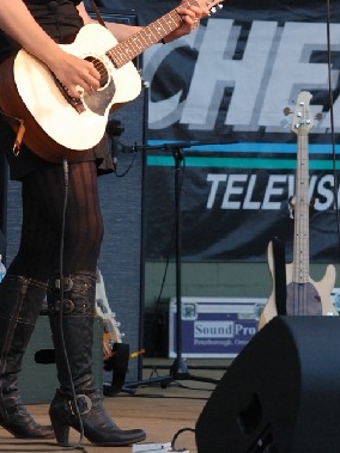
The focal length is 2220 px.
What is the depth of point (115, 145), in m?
10.70
